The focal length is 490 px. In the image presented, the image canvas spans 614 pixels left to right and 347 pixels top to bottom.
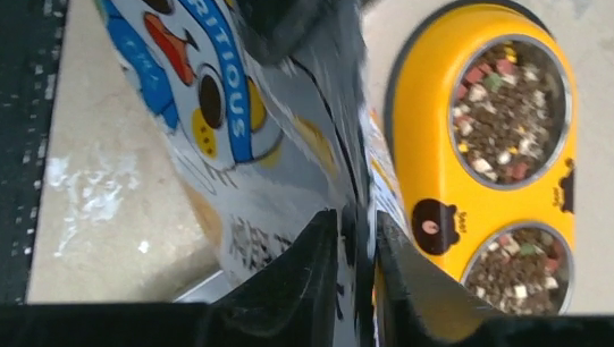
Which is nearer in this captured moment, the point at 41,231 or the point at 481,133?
the point at 41,231

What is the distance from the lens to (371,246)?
4.45 inches

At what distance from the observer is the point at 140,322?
1.50 inches

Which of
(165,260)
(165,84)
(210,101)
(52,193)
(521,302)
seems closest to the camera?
(210,101)

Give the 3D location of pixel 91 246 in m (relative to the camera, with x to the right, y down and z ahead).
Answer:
(-0.156, 0.053, 0.379)

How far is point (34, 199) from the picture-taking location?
36.1 cm

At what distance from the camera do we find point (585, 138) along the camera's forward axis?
511mm

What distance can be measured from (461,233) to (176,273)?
24.0 cm

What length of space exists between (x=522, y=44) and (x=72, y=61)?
36.6cm

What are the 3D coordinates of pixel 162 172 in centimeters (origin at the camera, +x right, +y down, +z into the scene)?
(-10.7, -0.1, 38.6)

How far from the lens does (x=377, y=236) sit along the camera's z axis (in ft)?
0.38

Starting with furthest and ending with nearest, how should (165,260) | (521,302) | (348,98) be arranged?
(521,302)
(165,260)
(348,98)

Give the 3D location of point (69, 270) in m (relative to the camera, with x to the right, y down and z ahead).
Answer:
(-0.171, 0.070, 0.378)

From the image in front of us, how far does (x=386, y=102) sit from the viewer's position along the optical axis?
430 mm

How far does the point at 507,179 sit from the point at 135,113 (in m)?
0.32

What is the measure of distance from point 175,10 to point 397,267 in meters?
0.14

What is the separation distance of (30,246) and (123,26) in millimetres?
218

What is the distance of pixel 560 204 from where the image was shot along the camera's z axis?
0.46 meters

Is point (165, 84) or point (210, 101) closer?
point (210, 101)

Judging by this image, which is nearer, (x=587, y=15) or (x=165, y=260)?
(x=165, y=260)

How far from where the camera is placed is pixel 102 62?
0.36m

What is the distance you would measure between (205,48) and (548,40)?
35.5cm

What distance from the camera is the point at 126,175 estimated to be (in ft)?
1.24
